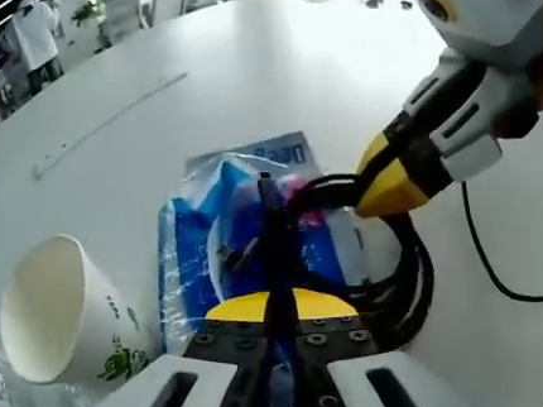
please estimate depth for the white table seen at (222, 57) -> 41.6 cm
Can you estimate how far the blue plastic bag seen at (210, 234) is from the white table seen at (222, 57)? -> 38.6 cm
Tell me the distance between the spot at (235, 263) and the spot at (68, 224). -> 19.6 cm
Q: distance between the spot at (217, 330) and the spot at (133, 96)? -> 40.6 cm
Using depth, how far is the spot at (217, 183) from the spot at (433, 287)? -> 15.5 cm
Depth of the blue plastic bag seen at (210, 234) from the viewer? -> 15.0 cm
